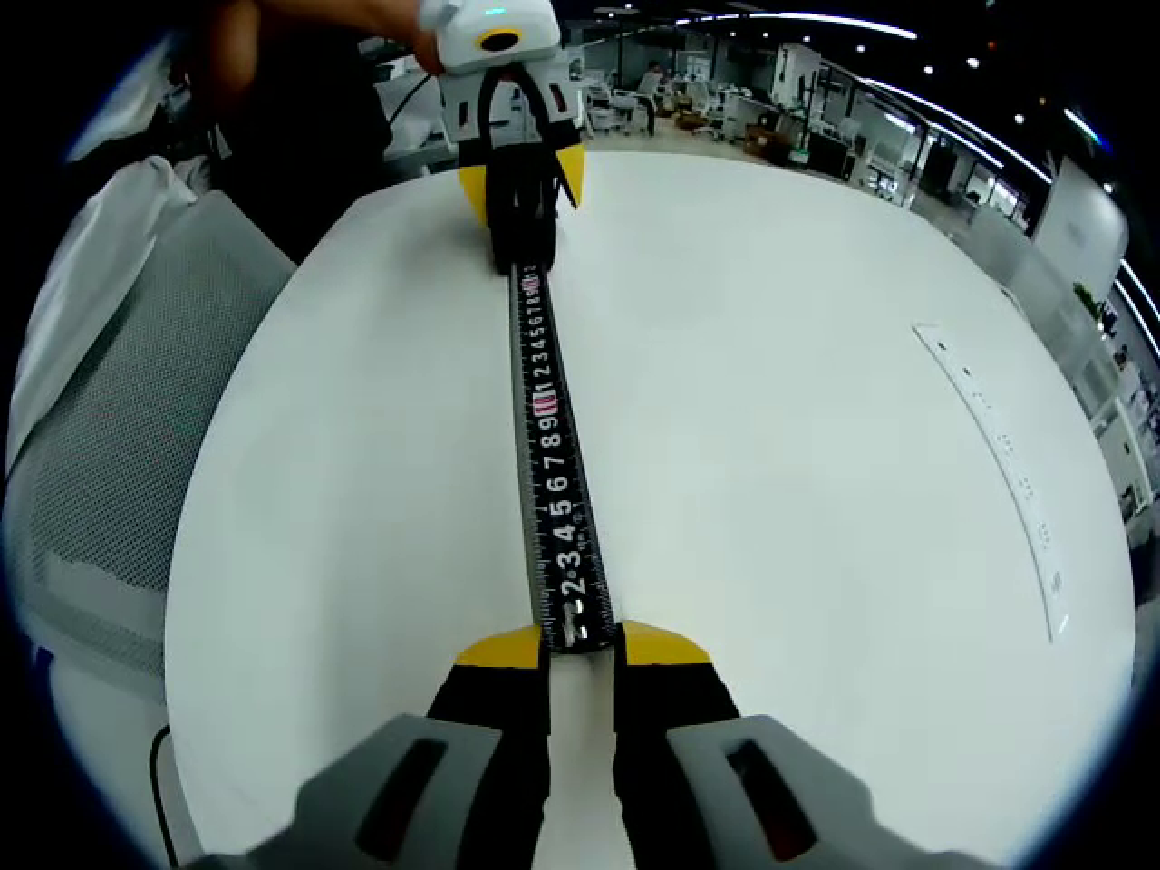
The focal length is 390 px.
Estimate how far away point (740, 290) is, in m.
0.243
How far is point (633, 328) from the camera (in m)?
0.215
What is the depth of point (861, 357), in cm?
21.1
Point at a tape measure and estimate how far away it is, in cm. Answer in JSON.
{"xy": [566, 570], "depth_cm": 12.5}
